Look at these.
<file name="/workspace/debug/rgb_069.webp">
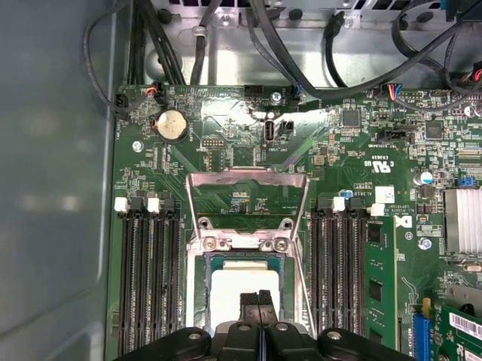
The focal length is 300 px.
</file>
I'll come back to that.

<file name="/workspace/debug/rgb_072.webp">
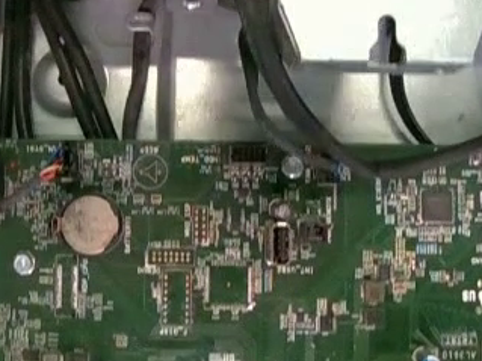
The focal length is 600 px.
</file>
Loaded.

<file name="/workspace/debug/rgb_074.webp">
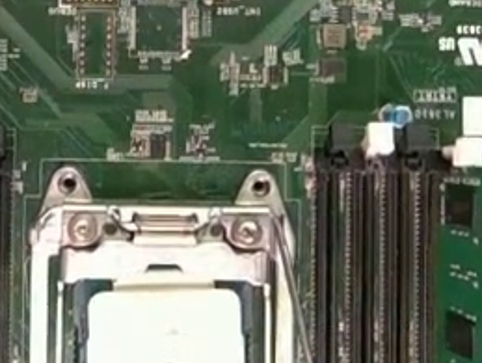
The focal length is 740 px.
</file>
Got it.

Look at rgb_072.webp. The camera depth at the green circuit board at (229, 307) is 0.211 meters.
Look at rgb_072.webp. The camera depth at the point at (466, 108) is 0.235 meters.
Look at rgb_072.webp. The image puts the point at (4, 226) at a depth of 0.207 meters.
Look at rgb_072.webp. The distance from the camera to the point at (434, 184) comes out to 0.220 meters.
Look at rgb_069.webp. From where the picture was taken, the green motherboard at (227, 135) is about 0.205 meters away.
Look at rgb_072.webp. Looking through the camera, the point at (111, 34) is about 0.229 meters away.
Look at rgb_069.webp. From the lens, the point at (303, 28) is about 0.226 meters away.
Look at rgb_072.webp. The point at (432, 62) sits 0.137 meters from the camera.
